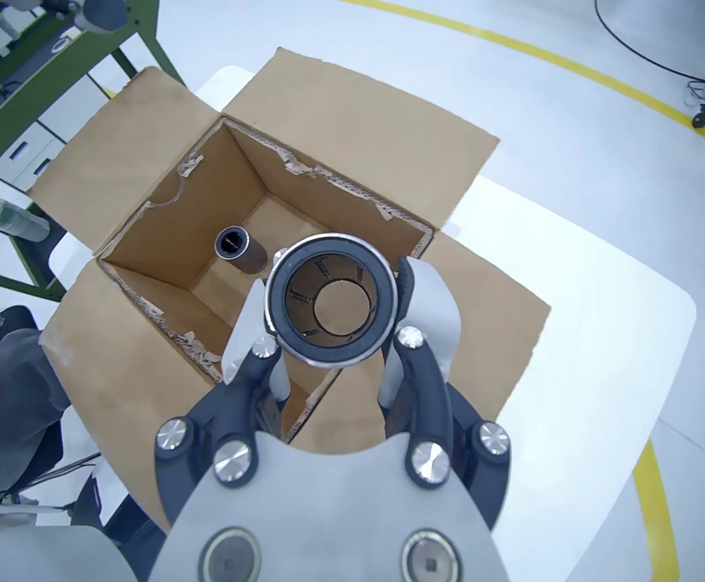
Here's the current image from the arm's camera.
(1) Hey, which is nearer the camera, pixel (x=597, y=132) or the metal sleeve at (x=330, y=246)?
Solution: metal sleeve at (x=330, y=246)
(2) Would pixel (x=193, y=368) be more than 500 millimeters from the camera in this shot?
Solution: no
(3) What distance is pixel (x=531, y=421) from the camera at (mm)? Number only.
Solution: 320
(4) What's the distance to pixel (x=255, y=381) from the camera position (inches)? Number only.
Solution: 3.1
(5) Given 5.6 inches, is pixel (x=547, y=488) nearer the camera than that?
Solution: no
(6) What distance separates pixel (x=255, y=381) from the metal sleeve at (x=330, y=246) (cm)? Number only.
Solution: 5.4
